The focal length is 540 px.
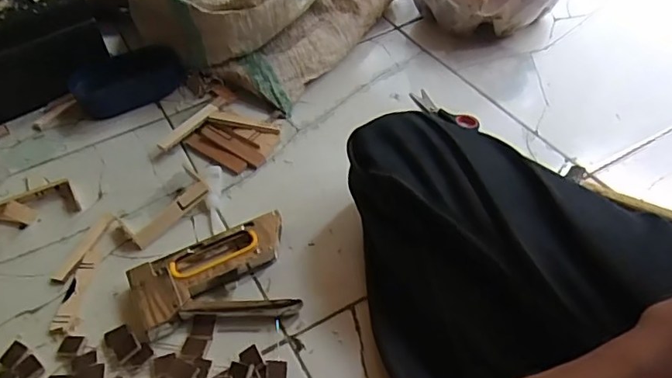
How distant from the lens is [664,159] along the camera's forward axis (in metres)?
0.648

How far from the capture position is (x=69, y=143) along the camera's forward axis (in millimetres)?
736

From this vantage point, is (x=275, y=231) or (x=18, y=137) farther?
(x=18, y=137)

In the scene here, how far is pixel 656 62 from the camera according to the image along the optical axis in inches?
30.99

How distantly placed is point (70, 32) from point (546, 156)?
66.2 centimetres

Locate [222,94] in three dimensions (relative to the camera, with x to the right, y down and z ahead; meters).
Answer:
(-0.165, -0.138, 0.775)

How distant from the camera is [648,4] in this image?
2.958ft

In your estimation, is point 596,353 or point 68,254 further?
point 68,254

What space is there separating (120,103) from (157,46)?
0.099m

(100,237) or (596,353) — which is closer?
(596,353)

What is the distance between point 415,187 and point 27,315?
420mm

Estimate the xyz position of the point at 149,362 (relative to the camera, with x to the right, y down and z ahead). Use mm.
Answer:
(-177, 163, 512)

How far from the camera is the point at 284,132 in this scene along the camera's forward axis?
0.724m

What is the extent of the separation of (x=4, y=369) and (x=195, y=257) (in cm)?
20.4

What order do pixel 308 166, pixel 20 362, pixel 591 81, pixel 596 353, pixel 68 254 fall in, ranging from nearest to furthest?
pixel 596 353
pixel 20 362
pixel 68 254
pixel 308 166
pixel 591 81

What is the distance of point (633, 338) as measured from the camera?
30.8 centimetres

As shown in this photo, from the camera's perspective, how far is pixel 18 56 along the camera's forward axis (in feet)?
2.333

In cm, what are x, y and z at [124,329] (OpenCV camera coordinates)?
(-21.1, 13.9, 53.7)

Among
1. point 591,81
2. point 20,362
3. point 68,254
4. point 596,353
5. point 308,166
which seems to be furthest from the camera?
point 591,81

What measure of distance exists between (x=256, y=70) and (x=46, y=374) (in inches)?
17.93

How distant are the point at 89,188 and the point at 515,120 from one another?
55.2cm

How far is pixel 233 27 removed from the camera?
2.401 ft

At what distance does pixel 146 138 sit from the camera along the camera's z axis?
0.739 metres
